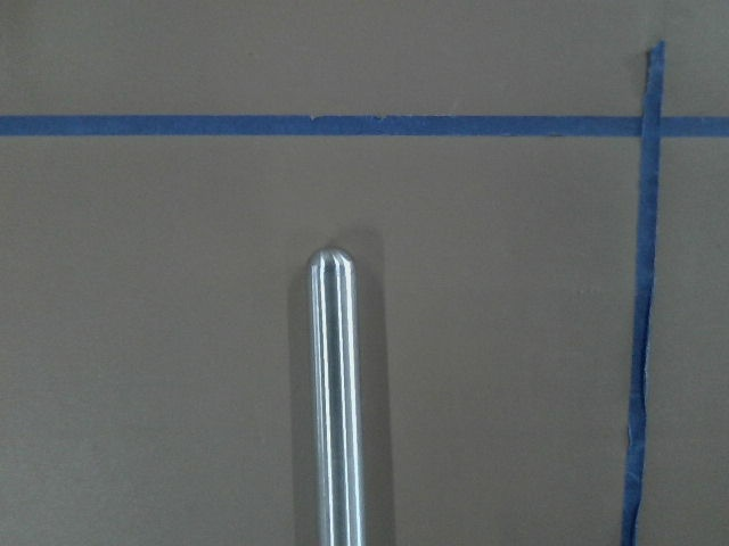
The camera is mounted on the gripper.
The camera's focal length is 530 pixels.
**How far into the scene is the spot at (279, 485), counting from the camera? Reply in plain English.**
Its depth is about 27.6 cm.

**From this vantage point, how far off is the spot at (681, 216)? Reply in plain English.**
It's roughly 26.4 cm from the lens.

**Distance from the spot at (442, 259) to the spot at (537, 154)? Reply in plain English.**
Close to 6.9 cm.

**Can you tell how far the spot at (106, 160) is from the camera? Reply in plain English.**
Around 25.8 cm.

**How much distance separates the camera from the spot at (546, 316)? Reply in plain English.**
26.8 cm, roughly.

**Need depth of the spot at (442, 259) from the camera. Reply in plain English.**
Close to 26.5 cm.

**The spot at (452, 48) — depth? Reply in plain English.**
Looks like 25.5 cm.

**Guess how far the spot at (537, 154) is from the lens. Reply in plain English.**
Somewhere near 26.0 cm.

